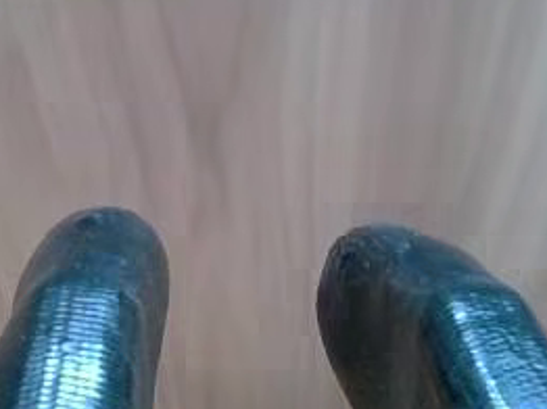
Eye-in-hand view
[request] Quick one: depth of the surface at (26,128), in mm?
[reply] about 315 mm
[request] How far is the surface at (449,7) away from the surface at (90,147), in mm?
[reply] about 141 mm
[request] What distance separates the surface at (449,7) from the camera, in mm?
[reply] about 276 mm
[request] What's the distance from my viewpoint to the surface at (481,230), in mm?
[reply] about 356 mm
[request] Which sits in front relative to the camera, the surface at (328,207) or the surface at (441,15)?
[reply] the surface at (441,15)
[request] Quick one: depth of the surface at (90,147), in mm?
[reply] about 322 mm
[request] Find the distance between the surface at (397,55) and the camera. (in mm)
[reply] about 291 mm
[request] The surface at (328,207) and the surface at (481,230): distance, in mm?
[reply] about 64 mm
